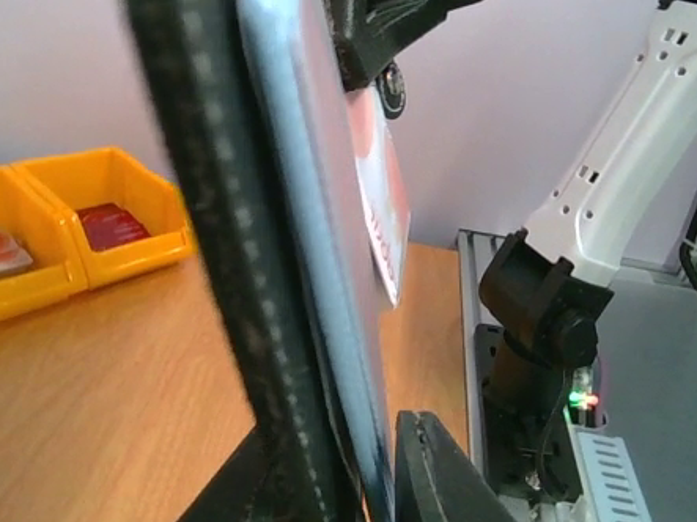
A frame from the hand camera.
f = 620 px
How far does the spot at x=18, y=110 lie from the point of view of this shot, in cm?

about 79.2 cm

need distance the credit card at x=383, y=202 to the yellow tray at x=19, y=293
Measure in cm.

about 47.0 cm

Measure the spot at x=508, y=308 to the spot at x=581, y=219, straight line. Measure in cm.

about 8.5 cm

